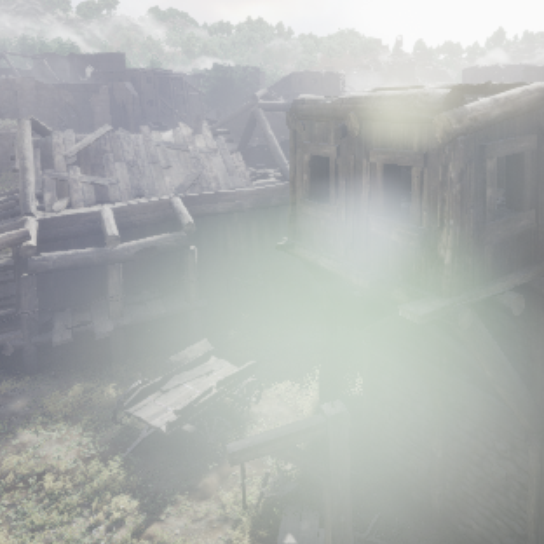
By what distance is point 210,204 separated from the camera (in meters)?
21.5

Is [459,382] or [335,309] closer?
[459,382]

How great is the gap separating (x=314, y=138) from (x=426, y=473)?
297 inches

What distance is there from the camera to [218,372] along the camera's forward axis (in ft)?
55.1

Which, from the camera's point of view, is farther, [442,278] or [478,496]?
[478,496]

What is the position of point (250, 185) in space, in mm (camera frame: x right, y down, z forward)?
(-792, -3505, 22515)

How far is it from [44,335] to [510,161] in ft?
49.0

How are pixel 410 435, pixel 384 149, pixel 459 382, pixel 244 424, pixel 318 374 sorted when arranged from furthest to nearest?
pixel 318 374
pixel 244 424
pixel 410 435
pixel 459 382
pixel 384 149

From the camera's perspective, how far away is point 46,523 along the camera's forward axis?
13.3 metres

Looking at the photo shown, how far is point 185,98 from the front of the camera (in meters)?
75.7

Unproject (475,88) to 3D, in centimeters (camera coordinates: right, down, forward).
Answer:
(346, -313, 877)

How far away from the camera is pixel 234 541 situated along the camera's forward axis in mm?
12319

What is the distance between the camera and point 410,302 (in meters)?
8.05

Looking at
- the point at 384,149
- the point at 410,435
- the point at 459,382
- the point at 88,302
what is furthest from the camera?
the point at 88,302

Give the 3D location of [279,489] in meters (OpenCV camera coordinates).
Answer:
(0.31, 4.36, 12.90)

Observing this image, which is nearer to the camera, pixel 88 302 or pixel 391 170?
pixel 391 170

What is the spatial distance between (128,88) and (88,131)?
432 inches

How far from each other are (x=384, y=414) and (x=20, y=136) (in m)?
17.2

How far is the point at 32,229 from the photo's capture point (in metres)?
19.2

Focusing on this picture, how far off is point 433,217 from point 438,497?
23.1ft

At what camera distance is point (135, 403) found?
15.4 meters

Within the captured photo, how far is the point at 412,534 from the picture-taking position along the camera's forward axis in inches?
487

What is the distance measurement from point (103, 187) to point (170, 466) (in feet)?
36.2
